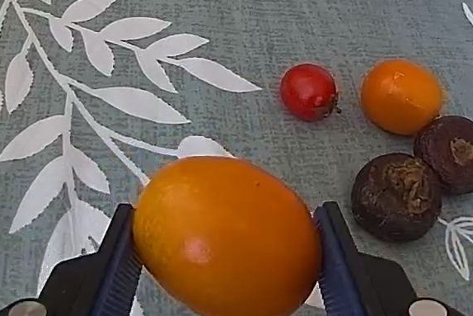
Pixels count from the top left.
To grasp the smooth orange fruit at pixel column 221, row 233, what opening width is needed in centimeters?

4.3

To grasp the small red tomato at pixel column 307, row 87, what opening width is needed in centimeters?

2.8

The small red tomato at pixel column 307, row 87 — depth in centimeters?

23.8

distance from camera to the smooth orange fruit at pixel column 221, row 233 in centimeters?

10.0

